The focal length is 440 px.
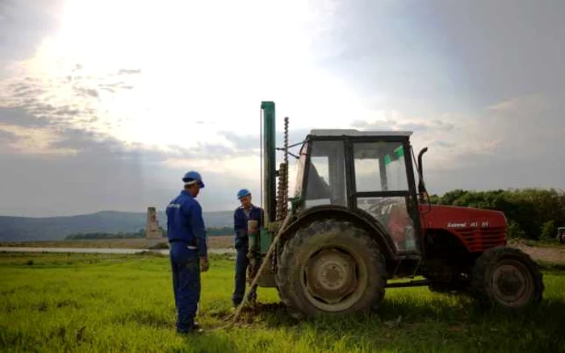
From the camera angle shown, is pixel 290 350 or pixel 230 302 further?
pixel 230 302

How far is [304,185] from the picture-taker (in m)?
6.31

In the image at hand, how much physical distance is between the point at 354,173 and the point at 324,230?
3.45 ft

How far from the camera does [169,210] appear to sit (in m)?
5.92

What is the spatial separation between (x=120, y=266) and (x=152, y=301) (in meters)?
15.6

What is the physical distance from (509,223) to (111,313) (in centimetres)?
3394

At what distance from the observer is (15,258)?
31.9 metres

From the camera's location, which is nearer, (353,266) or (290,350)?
(290,350)

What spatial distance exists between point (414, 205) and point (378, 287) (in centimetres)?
139

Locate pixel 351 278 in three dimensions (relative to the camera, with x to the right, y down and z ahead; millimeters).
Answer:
(962, 1423, 6062)

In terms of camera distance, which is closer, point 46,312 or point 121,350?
point 121,350

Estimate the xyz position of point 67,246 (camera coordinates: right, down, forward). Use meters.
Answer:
(-31.73, 10.30, 64.19)

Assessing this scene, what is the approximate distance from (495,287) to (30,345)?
245 inches

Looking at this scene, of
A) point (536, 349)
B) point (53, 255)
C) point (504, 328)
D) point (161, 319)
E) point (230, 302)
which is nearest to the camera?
point (536, 349)

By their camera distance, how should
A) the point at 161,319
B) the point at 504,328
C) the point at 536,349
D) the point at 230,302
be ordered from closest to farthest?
the point at 536,349 → the point at 504,328 → the point at 161,319 → the point at 230,302

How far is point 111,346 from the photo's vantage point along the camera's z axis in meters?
4.66

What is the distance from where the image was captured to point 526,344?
4.68m

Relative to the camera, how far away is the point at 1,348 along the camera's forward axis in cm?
490

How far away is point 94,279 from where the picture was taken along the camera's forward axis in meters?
13.9

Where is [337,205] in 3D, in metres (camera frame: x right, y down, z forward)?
(0.78, 0.42, 6.14)

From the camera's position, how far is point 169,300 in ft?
27.1

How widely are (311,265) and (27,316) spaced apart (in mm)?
4415

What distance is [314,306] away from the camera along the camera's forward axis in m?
5.91
